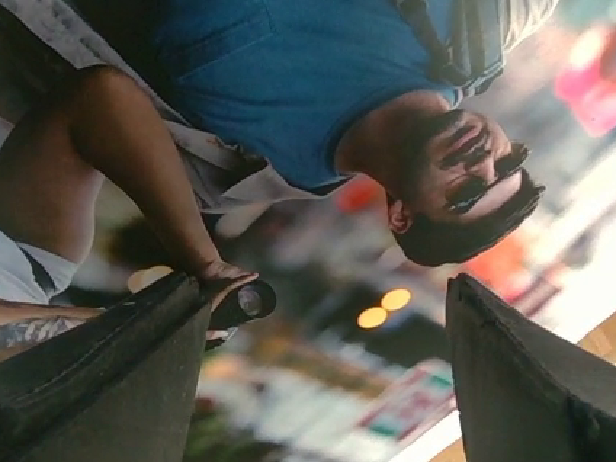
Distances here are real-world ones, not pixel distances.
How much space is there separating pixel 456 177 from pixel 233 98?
0.060 metres

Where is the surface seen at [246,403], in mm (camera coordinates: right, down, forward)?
(-18, 50, 187)

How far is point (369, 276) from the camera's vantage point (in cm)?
16.6

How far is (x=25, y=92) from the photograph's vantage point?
0.361 ft

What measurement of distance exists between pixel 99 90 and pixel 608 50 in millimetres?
109

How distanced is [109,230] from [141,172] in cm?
1.9

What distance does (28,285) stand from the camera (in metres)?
0.136

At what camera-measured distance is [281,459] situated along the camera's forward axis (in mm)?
214

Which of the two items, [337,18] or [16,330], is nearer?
[337,18]

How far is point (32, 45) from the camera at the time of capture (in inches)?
4.13

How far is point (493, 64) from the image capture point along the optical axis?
5.21 inches

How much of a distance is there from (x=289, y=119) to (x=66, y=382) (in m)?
0.068

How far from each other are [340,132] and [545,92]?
0.162ft

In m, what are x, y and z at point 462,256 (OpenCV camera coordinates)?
(0.043, 0.007, 0.171)

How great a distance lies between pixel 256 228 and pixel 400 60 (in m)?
0.049

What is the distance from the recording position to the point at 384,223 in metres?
0.155

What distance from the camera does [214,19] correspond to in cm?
11.0

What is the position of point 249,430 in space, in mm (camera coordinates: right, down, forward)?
(-18, 62, 197)

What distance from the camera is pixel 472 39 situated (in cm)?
12.7

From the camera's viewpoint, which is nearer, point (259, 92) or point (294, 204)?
point (259, 92)
